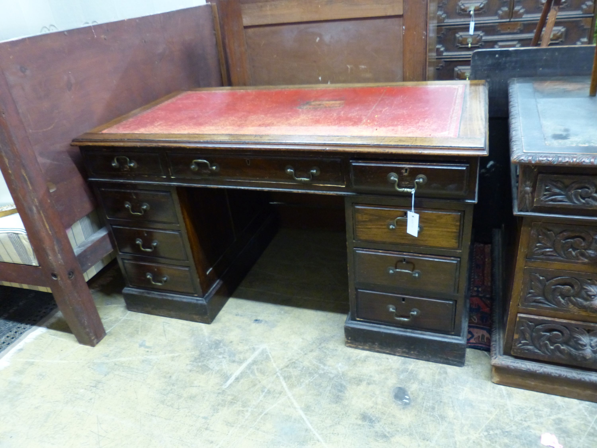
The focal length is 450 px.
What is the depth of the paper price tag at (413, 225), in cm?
126.3
